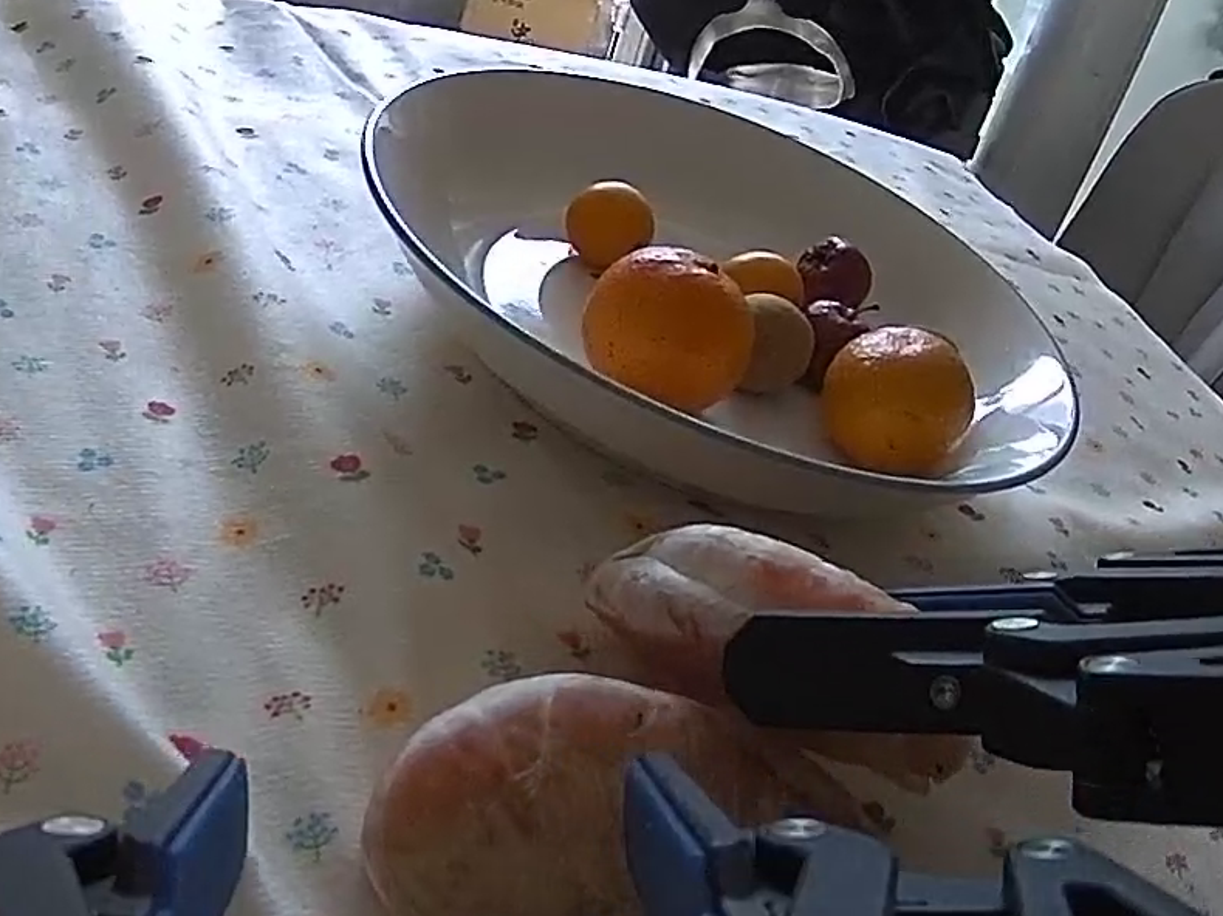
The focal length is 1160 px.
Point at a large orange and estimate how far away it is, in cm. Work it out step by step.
Pixel: (668, 319)
Opposite edges: (593, 286), (747, 362)
Size in the image = √((747 - 593)² + (362 - 286)²) = 172 px
Real size ≈ 4.1 cm
Depth = focal length · real size / size in the image = 1160 · 4.1 / 172 = 27.7 cm
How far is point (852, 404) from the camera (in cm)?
26.9
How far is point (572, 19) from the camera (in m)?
2.31
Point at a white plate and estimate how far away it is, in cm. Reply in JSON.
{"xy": [477, 166], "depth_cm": 32.2}
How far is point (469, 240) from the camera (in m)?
0.31
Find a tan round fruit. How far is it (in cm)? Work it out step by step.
Pixel: (779, 333)
Opposite edges: (774, 389), (783, 295)
Size in the image = √((783 - 774)² + (389 - 295)²) = 94 px
Real size ≈ 2.5 cm
Depth = focal length · real size / size in the image = 1160 · 2.5 / 94 = 30.9 cm
